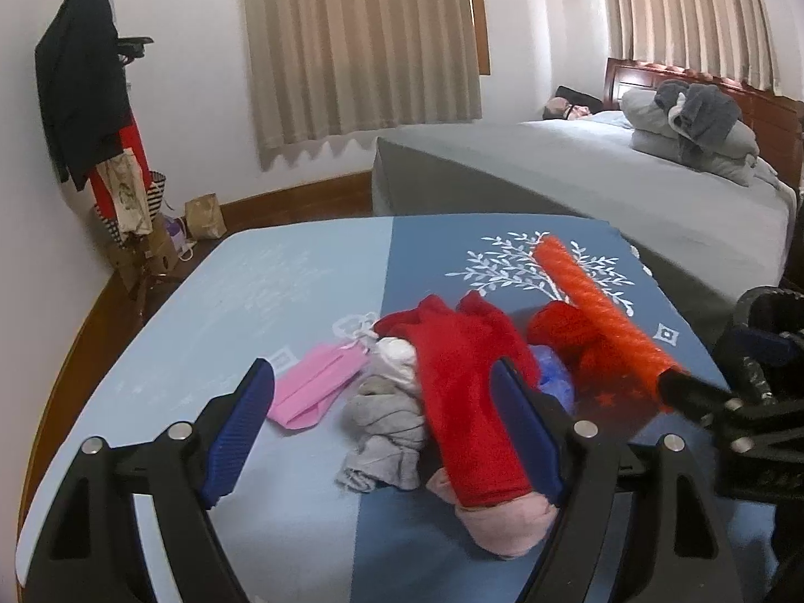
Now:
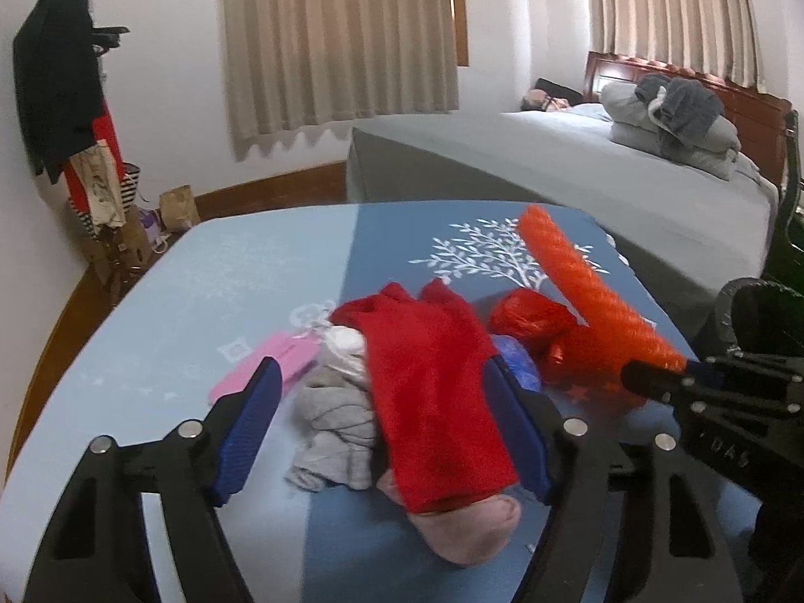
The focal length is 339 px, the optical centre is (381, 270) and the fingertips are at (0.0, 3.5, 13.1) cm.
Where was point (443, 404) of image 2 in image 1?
[486, 409]
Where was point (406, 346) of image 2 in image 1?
[452, 356]
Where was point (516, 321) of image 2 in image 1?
[551, 332]
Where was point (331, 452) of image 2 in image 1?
[383, 455]
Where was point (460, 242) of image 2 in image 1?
[493, 255]
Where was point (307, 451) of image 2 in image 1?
[359, 454]
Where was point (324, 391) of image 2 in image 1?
[376, 398]
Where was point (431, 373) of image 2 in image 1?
[475, 381]
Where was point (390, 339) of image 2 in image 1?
[437, 349]
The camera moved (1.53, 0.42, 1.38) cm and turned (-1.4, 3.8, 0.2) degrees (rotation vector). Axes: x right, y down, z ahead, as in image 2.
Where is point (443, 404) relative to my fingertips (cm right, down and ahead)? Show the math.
Match in image 1: (486, 409)
Lens distortion: too large to triangulate
Estimated depth: about 15.2 cm
Right of the camera: about 3.0 cm
Down from the camera: about 6.4 cm
From the fingertips = (right, down, depth) - fingertips = (3.0, 6.4, 15.2) - (0.0, 3.5, 13.1) = (3.0, 2.9, 2.1) cm
If I closed now, would that point be between the fingertips? no
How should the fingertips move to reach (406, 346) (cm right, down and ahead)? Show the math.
Match in image 1: (452, 356)
Lens distortion: too large to triangulate
Estimated depth: about 17.9 cm
Right of the camera = (x - centre x) * depth / focal length = (406 - 381) * 17.9 / 339 = 1.3 cm
Down from the camera = (y - centre y) * depth / focal length = (346 - 270) * 17.9 / 339 = 4.0 cm
From the fingertips = (right, down, depth) - fingertips = (1.3, 4.0, 17.9) - (0.0, 3.5, 13.1) = (1.3, 0.5, 4.8) cm
If I closed now, would that point be between the fingertips? no
